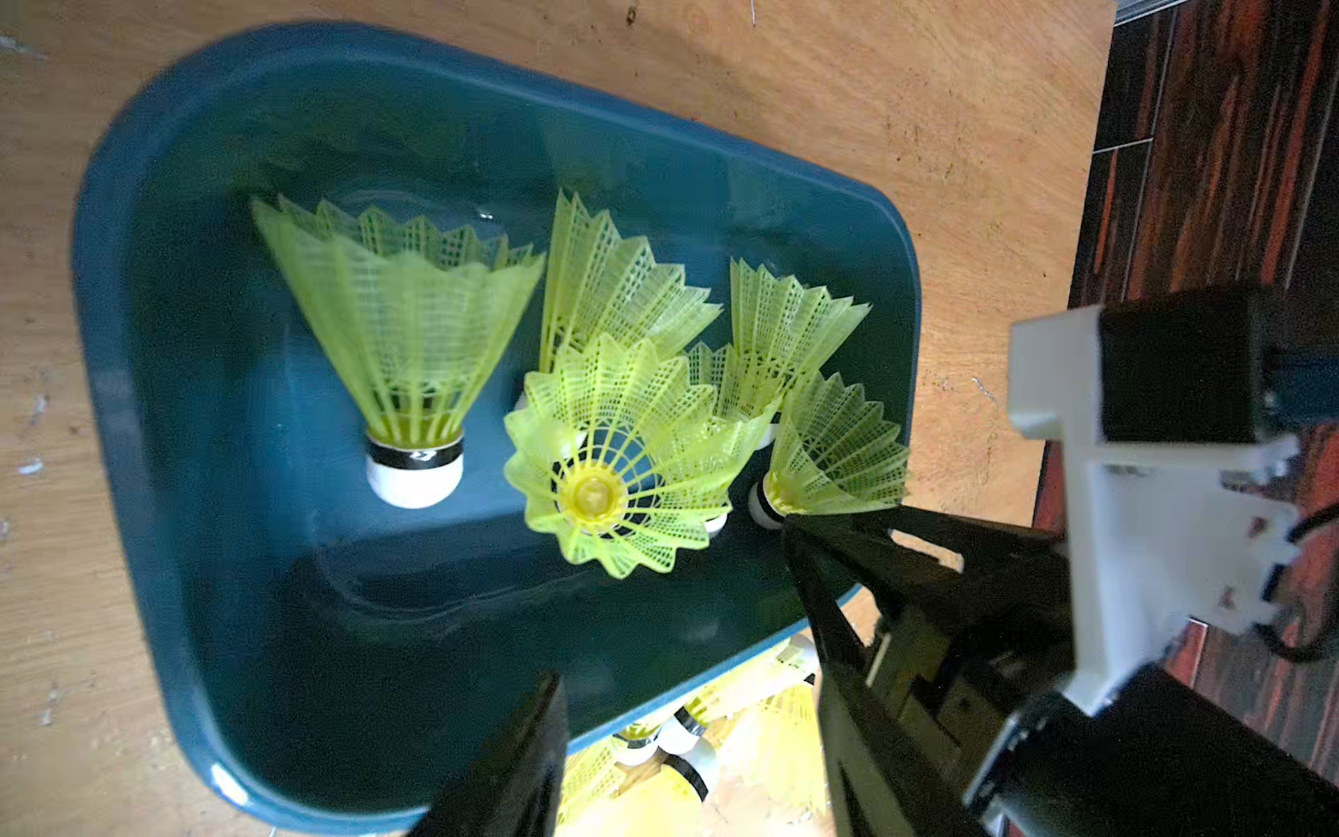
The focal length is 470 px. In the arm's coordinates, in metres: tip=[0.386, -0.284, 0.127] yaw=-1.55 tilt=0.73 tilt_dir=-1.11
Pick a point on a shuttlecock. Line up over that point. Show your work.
Shuttlecock: pixel (411, 294)
Going straight down, the gripper lands at: (501, 520)
Offset right in the picture ≈ -0.030 m
Offset up in the picture ≈ 0.075 m
Picture right, in the arm's axes = (cos(yaw), sin(yaw)) = (cos(-1.55), sin(-1.55)) = (0.021, -1.000)
Picture up, in the arm's axes = (-sin(yaw), cos(yaw)) = (1.000, 0.021)
Move = offset right × picture right + offset up × picture up = -0.030 × (0.021, -1.000) + 0.075 × (1.000, 0.021) = (0.074, 0.032) m
New position = tip + move = (0.386, -0.284) + (0.074, 0.032) = (0.460, -0.252) m
Distance to move = √(0.074² + 0.032²) = 0.081 m
Lined up already (within 0.02 m)? 0.081 ≥ 0.02, so no
